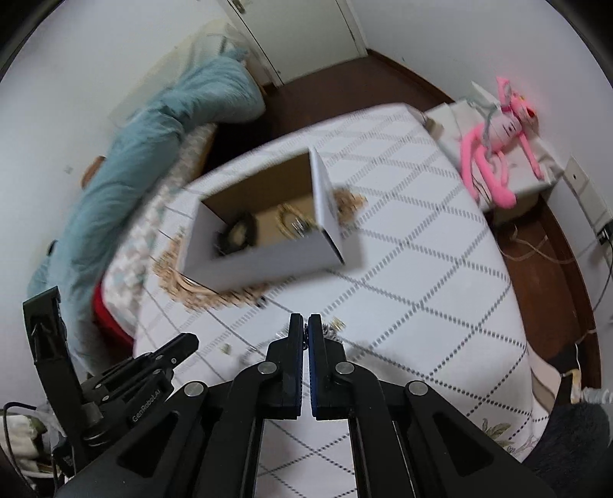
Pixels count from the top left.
Input: Of the two, the pink plush toy at 494,153 and the spot at pixel 400,97, which is closest to the camera?
Output: The pink plush toy at 494,153.
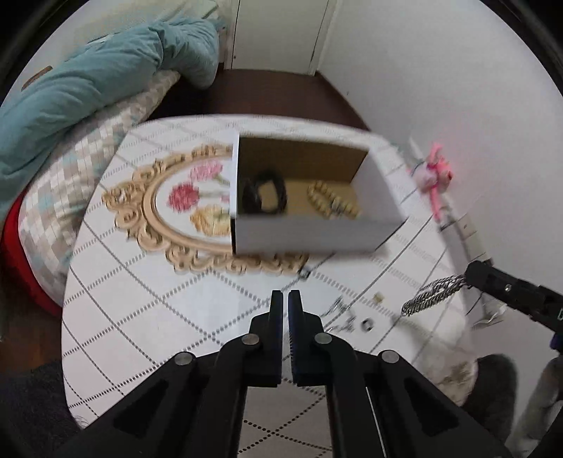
Input: Of the two, the spot at pixel 216,155 and the table at 148,317, which is closest to the camera?
Output: The table at 148,317.
